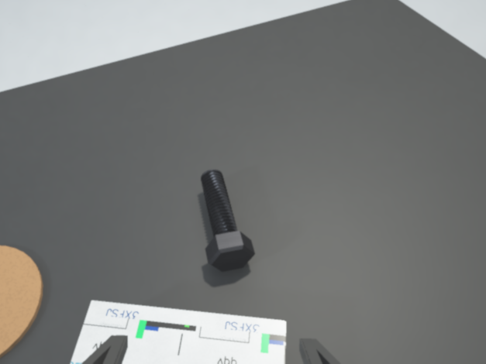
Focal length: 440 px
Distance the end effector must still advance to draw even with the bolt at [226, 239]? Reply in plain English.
Looking down the gripper's axis, the fingertips are behind the bolt at [226, 239] by 172 millimeters.

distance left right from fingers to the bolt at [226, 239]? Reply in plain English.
The sideways correction needed to align the end effector with the bolt at [226, 239] is 8 millimeters to the right.

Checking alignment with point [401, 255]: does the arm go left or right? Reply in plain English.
Relative to the gripper, point [401, 255] is on the right.

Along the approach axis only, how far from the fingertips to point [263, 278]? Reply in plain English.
To be level with point [263, 278], the gripper must still advance 179 millimeters.

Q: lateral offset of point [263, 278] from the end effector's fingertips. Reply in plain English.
The TCP must translate sideways to align with point [263, 278], by 36 millimeters to the right.

